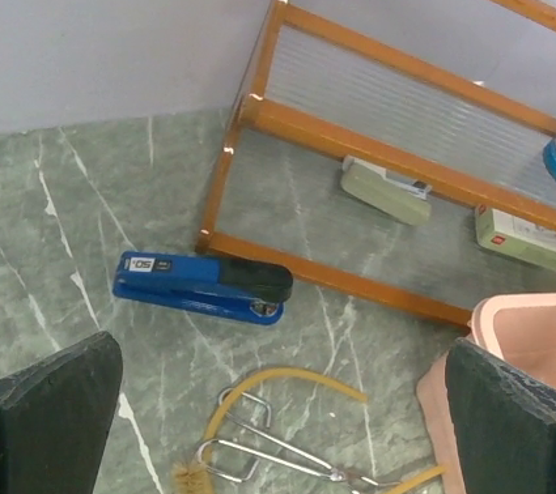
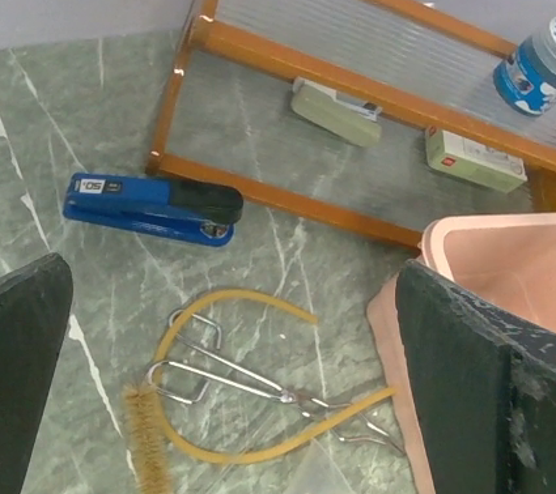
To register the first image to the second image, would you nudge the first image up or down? up
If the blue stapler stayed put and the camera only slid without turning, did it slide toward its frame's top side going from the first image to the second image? no
